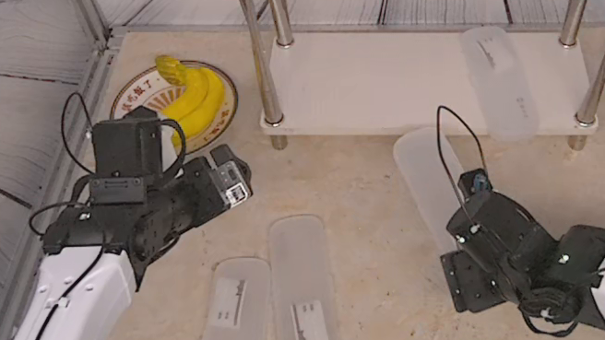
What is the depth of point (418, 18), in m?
1.262
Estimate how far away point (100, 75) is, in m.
1.209
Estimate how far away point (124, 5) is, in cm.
124.5
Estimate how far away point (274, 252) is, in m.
0.953
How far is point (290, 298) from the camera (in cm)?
90.6
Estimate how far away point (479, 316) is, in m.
0.902
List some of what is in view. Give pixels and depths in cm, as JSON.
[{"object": "yellow toy banana bunch", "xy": [196, 100], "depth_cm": 106.5}, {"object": "decorated round plate", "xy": [146, 87], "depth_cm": 114.5}]
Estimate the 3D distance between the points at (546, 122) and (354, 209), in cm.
30.8
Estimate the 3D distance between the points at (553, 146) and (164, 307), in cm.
60.2
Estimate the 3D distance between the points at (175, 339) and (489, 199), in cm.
47.9
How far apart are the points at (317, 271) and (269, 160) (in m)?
0.207
